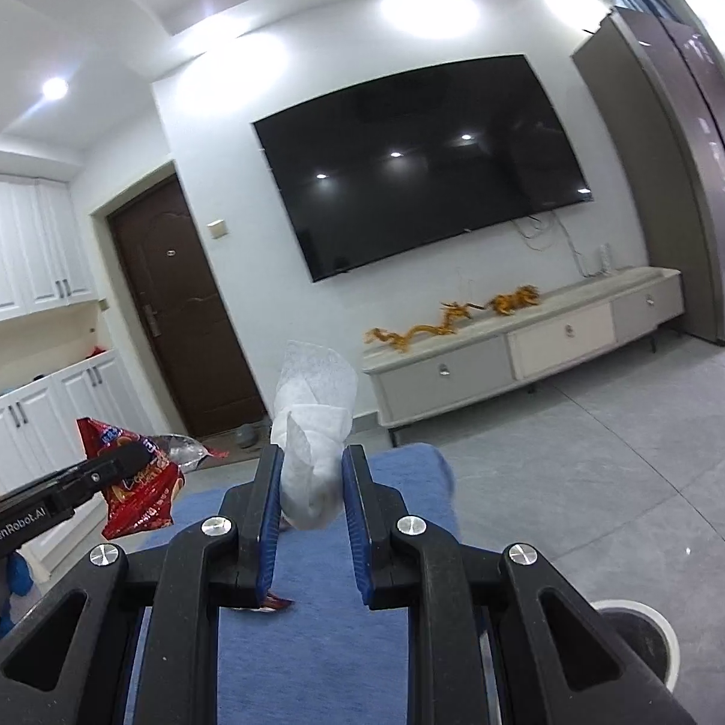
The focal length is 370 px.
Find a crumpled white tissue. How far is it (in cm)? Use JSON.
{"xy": [314, 419], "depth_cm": 13.2}
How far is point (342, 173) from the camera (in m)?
1.550
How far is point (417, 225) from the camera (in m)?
1.570
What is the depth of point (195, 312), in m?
2.568
